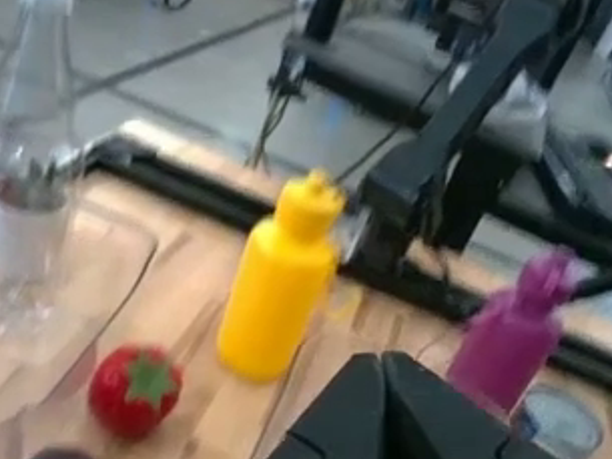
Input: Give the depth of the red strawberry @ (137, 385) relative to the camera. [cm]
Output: 46 centimeters
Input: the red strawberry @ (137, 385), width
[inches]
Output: 3 inches
